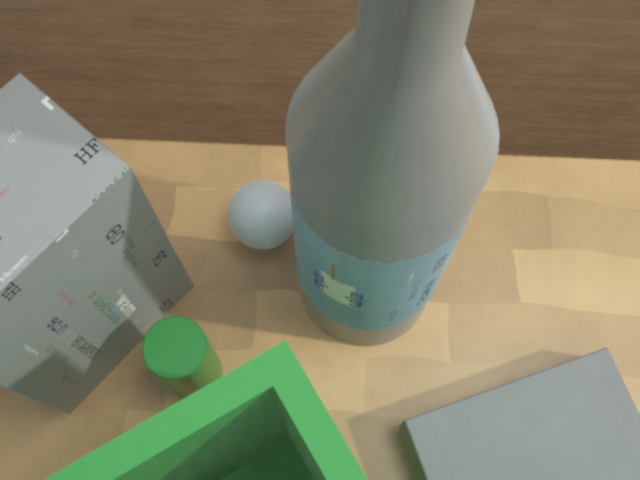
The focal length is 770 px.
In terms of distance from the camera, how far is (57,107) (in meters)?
0.305

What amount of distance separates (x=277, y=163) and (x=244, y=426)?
0.212 meters

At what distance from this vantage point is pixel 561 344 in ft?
1.430

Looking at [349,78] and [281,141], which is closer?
[349,78]

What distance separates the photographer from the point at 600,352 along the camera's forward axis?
406mm

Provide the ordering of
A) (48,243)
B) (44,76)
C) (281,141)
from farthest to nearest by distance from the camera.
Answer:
(281,141) → (44,76) → (48,243)

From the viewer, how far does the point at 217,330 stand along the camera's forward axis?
17.26 inches

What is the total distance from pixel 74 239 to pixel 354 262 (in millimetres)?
109

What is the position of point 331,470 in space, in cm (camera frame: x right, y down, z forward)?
(0.4, 7.5, 24.9)

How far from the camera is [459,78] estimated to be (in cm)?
22.6

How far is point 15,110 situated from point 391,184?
0.158m

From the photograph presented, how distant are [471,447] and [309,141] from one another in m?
0.207

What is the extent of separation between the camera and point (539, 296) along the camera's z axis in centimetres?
44.6

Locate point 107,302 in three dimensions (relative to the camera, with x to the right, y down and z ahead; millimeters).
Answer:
(-100, 29, 363)

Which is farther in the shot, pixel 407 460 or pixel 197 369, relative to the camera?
pixel 407 460

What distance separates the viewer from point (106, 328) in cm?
38.3

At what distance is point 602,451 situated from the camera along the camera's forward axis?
1.274 feet
